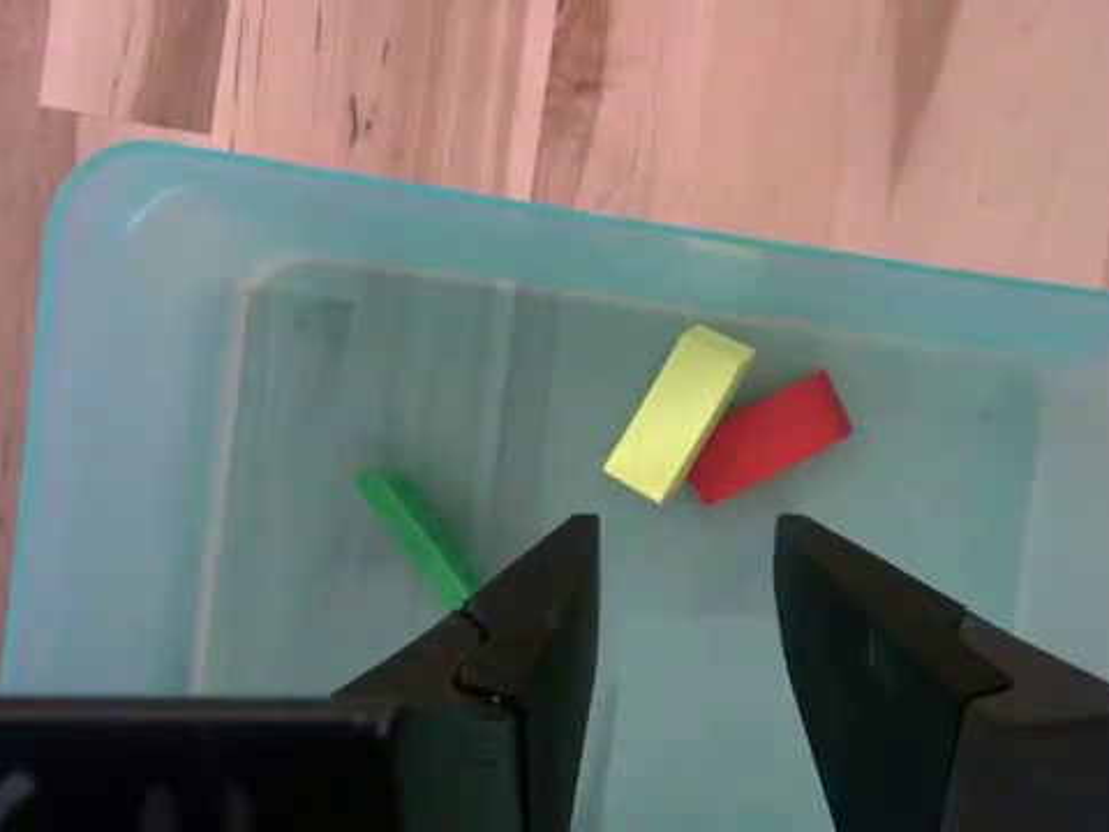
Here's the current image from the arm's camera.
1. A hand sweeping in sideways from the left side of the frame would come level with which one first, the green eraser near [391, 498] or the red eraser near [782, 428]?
the green eraser
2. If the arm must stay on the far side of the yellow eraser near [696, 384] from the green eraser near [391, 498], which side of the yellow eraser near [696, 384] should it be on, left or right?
right
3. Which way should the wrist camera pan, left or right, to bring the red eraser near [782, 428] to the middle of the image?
right
